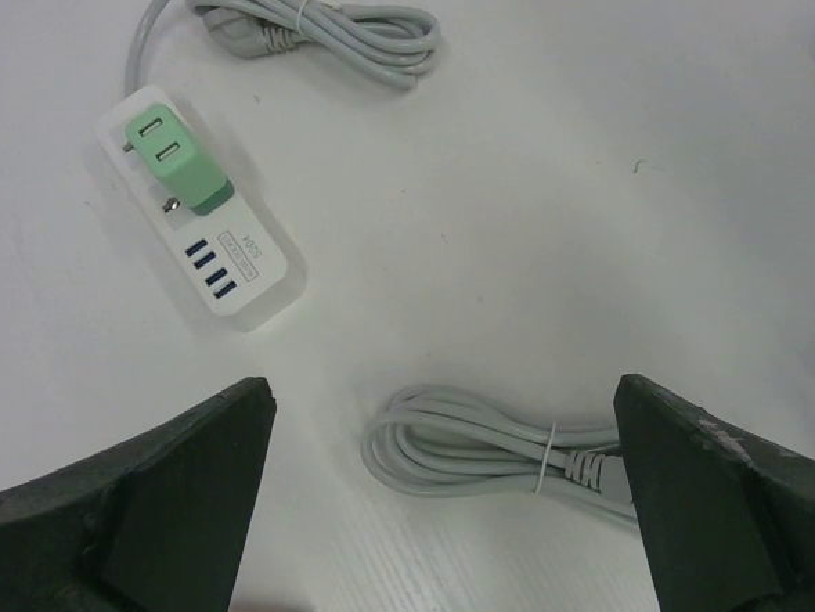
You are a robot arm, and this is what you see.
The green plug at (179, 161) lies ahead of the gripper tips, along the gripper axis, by 165 mm.
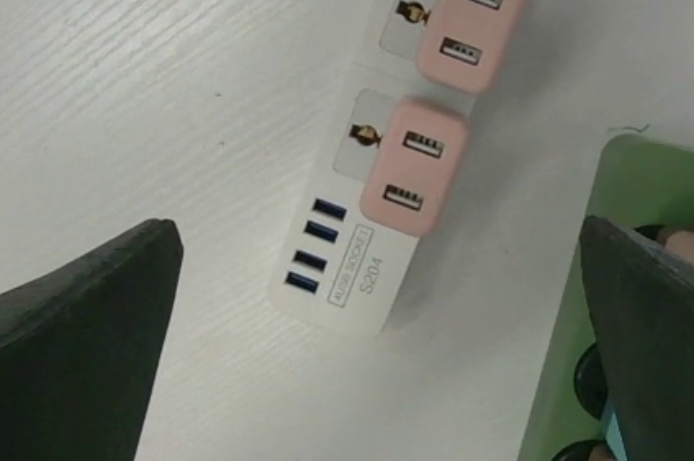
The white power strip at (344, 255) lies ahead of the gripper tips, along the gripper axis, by 60 mm.
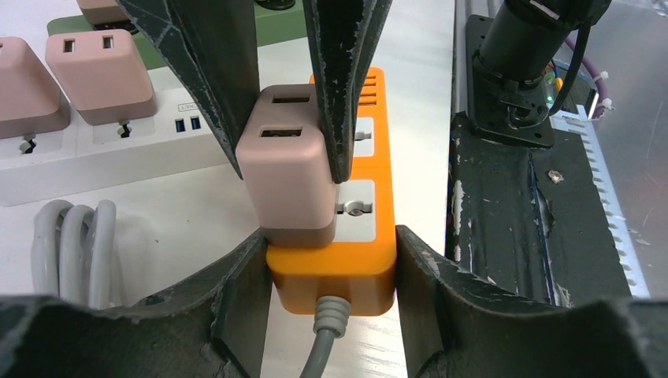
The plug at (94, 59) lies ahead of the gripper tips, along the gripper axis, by 85 mm.
